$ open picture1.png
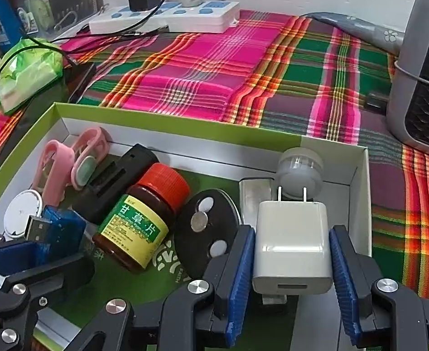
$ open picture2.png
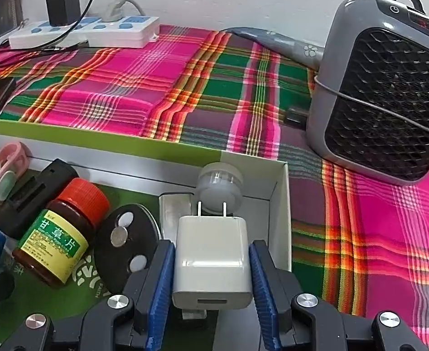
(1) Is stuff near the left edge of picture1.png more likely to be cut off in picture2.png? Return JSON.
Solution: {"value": "yes"}
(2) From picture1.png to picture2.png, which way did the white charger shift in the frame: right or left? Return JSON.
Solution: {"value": "left"}
